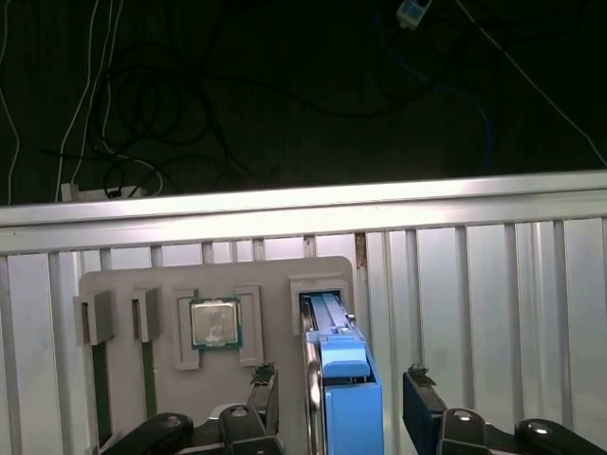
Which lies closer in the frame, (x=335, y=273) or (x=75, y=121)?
(x=335, y=273)

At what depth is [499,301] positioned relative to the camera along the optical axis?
0.297 metres

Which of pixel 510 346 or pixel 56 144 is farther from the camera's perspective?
pixel 56 144

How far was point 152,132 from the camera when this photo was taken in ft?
3.633

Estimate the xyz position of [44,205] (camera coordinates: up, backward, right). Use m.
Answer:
(0.021, -0.286, -0.200)

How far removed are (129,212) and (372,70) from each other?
1.003 m

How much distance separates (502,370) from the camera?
0.977 ft

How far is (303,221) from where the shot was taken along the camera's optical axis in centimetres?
29.2

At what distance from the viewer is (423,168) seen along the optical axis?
3.693 ft

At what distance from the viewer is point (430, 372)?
297 mm

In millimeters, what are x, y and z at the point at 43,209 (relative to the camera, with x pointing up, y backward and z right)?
(18, -286, -200)

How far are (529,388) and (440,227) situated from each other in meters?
0.149

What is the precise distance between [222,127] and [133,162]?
0.286 m

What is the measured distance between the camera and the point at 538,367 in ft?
0.979

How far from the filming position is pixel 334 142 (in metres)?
1.113

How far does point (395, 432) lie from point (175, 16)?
121.0cm

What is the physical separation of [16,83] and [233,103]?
2.159 feet

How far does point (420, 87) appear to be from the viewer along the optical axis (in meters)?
1.115

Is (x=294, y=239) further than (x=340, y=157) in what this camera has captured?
No

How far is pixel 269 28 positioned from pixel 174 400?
1.087m

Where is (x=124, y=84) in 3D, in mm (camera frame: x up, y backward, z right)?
(437, -1104, -530)
